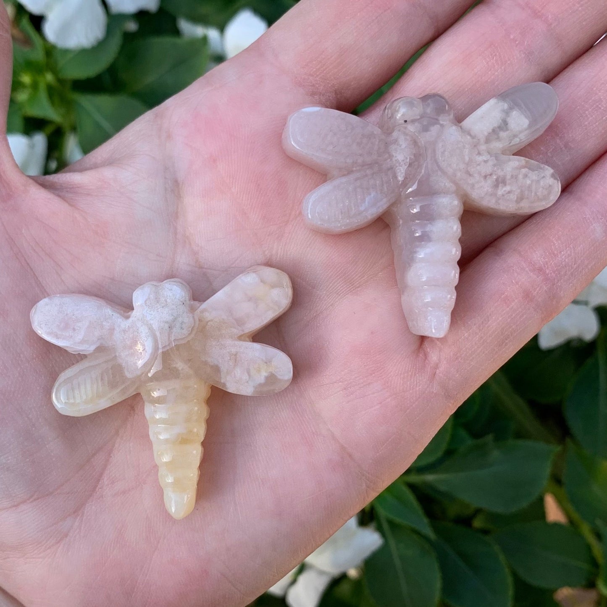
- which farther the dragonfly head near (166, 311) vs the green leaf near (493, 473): the green leaf
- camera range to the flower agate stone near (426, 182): 9 in
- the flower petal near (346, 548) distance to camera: 10 in
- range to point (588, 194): 9 in
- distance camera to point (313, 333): 9 in
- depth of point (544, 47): 9 in
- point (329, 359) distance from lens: 9 in
